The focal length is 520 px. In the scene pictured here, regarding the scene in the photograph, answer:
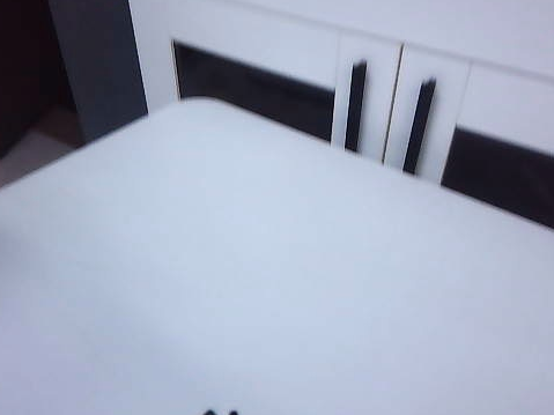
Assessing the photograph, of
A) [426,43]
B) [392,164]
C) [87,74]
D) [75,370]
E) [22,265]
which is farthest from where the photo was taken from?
[87,74]

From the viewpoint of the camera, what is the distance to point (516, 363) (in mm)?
371

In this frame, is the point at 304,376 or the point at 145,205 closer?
the point at 304,376

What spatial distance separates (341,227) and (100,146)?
28.9 cm

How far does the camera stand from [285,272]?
0.436 meters

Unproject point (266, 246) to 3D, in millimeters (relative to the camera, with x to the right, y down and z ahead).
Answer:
(-9, 35, 460)

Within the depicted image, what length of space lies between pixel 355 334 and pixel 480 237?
16.4 centimetres

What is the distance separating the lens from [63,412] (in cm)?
33.5

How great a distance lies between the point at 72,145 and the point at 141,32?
1.297 metres

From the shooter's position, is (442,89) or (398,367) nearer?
(398,367)

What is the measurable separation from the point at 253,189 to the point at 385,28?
8.16 inches

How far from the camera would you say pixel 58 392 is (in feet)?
1.134

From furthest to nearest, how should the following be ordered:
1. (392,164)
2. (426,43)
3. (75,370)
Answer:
(392,164) > (426,43) > (75,370)

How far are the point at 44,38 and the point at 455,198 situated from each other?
5.984 feet

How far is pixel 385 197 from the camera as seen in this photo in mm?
520

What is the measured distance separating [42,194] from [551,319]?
46.1 centimetres

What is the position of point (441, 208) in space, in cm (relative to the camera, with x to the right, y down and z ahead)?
(15.7, 0.1, 50.5)

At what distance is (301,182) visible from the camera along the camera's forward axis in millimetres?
537

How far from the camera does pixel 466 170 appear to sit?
0.562 metres

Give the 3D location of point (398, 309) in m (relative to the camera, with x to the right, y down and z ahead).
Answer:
(0.094, 0.079, 0.408)

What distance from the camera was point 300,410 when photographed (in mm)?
339

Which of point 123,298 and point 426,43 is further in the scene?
point 426,43

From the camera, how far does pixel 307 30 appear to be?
0.583 metres
